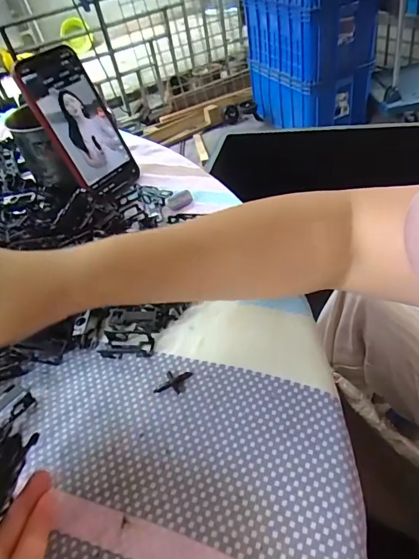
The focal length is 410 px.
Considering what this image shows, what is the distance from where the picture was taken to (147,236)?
25.9cm

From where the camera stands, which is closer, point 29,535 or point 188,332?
point 29,535

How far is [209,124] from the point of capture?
2.580 m

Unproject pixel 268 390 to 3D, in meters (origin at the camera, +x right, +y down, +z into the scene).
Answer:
(0.040, 0.074, 0.276)

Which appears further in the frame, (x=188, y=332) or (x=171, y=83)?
(x=171, y=83)

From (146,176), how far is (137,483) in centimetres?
36.4

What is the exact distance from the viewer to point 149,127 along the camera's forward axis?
8.403 ft

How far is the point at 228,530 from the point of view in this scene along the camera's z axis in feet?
0.732

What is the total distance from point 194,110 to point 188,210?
7.469 ft

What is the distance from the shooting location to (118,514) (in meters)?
0.237

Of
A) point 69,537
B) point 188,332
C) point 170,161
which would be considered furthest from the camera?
point 170,161

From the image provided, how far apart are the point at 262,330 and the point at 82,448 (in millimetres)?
147

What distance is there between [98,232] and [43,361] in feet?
0.482

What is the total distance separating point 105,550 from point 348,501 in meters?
0.133

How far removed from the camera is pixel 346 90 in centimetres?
206.3

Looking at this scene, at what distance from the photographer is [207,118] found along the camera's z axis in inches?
100.42

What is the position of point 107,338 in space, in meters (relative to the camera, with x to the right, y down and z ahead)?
(-0.080, 0.046, 0.326)

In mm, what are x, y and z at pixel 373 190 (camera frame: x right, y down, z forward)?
(122, -66, 298)

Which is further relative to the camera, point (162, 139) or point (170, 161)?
point (162, 139)

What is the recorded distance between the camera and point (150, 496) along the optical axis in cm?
24.1

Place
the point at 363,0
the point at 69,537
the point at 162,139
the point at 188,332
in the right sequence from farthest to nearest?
the point at 162,139 > the point at 363,0 > the point at 188,332 > the point at 69,537

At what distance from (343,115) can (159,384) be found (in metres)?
2.249

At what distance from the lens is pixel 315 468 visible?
23.6cm
